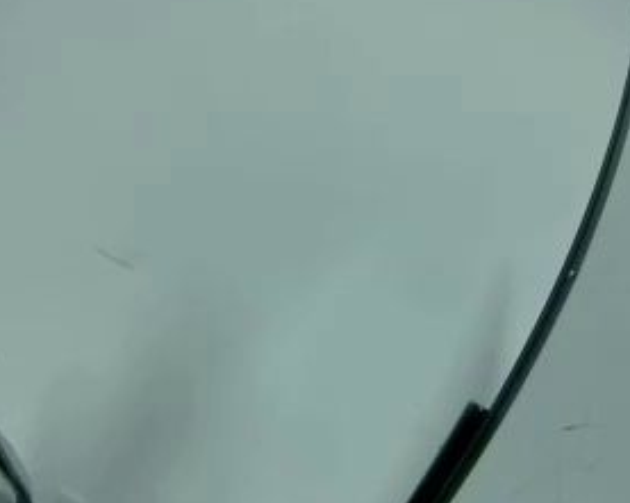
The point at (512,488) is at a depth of 5.7 inches.
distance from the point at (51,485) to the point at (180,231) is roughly 30.9 inches
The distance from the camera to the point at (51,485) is 25.7 inches.
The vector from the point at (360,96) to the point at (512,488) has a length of 28.7 inches.
